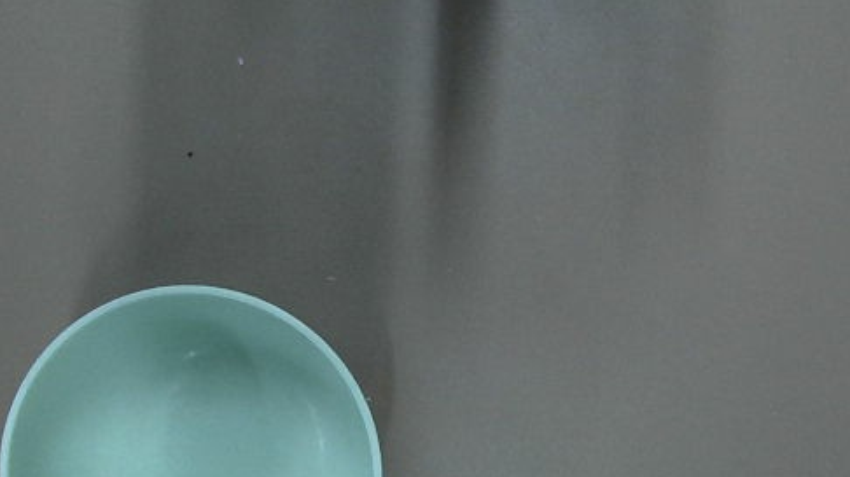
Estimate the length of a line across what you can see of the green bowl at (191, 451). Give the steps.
Actual size ≈ 13.4 cm
Edge pixels: (0, 476), (380, 476)
Size in the image = 380 - 0 = 380 px
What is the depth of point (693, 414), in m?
0.339
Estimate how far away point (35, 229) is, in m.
0.337
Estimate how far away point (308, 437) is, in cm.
33.8
